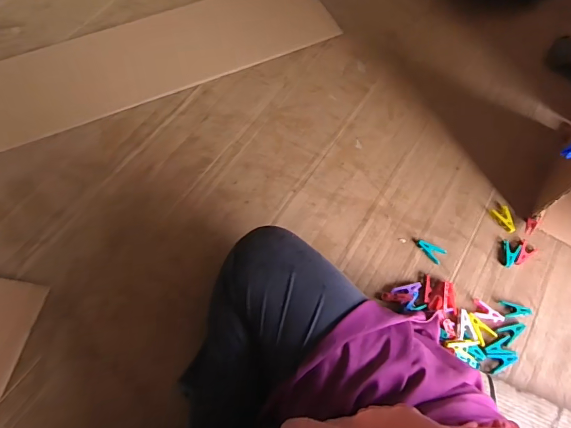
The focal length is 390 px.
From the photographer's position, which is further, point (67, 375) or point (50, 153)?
point (50, 153)

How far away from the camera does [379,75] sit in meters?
0.901

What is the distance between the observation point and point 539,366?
63.2 cm

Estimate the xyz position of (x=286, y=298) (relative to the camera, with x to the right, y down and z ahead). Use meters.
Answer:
(0.002, 0.113, 0.523)

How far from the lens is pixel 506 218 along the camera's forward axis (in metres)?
0.738

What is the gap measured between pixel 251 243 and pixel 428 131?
0.491 meters

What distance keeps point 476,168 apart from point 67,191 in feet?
2.693

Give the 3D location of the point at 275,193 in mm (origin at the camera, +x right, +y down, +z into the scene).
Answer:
(-21, -41, 771)

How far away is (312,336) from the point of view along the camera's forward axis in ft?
1.651

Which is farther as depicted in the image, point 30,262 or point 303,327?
point 30,262

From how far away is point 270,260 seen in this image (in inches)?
21.74

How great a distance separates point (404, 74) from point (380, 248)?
0.433 m

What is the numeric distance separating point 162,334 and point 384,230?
1.448 ft

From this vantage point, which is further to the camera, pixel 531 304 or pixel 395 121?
pixel 395 121

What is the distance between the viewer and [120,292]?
2.246 feet

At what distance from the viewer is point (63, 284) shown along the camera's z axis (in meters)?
0.677

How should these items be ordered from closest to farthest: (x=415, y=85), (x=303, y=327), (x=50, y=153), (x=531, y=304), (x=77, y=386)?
(x=303, y=327) < (x=77, y=386) < (x=531, y=304) < (x=50, y=153) < (x=415, y=85)

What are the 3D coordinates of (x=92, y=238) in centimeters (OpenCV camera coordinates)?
(-35.7, 4.5, 72.4)

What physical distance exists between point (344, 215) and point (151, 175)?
1.281 feet

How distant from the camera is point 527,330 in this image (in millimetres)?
658

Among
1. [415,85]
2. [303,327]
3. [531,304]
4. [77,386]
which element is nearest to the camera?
[303,327]

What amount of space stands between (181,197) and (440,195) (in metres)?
0.506

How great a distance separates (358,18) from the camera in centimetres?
96.7
